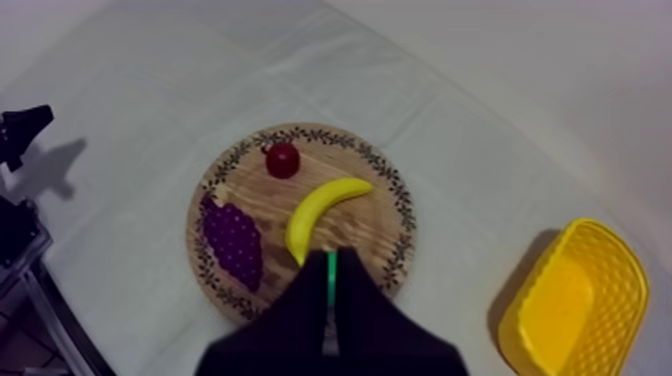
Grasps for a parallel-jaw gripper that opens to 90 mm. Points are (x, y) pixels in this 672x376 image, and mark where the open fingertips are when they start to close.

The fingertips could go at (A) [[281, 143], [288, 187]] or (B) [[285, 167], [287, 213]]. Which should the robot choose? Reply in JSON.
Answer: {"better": "A", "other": "finger_hits_object"}

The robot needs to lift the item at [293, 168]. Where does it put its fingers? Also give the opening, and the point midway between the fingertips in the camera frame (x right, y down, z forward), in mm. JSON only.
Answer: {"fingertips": [[260, 168], [306, 162]], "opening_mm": 65, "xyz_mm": [-89, -34, 535]}

